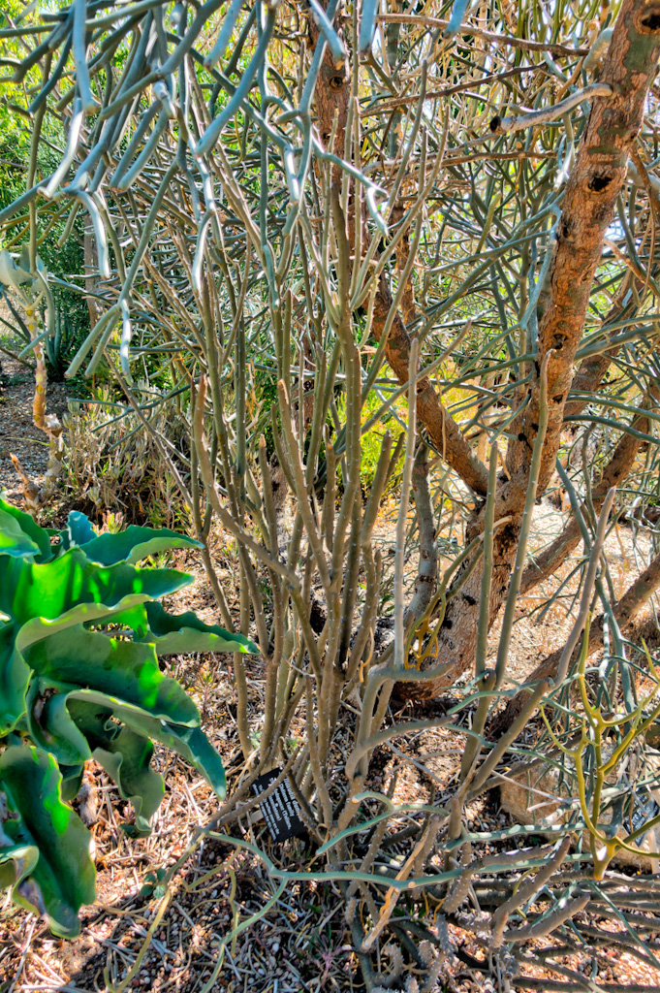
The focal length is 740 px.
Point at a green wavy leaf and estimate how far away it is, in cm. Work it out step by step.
Location: (134, 544)
Edge pixels: (82, 550), (199, 541)
Apparent size = √((199 − 82)² + (550 − 541)²) = 117 px
Real size ≈ 16.0 cm
Distance from the camera = focal length × real size / apparent size = 740 × 16.0 / 117 = 101.2 cm
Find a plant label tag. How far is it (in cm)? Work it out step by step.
Location: (279, 808)
Edge pixels: (266, 773), (291, 837)
Apparent size = √((291 − 266)² + (837 − 773)²) = 69 px
Real size ≈ 8.6 cm
Distance from the camera = focal length × real size / apparent size = 740 × 8.6 / 69 = 92.2 cm
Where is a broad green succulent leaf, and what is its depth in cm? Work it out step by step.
Location: (110, 672)
Edge pixels: (33, 645), (196, 708)
Apparent size = √((196 − 33)² + (708 − 645)²) = 175 px
Real size ≈ 20.8 cm
Distance from the camera = focal length × real size / apparent size = 740 × 20.8 / 175 = 88.0 cm
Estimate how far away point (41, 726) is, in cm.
85.0
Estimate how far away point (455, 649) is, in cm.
117.6
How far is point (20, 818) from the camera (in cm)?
79.8
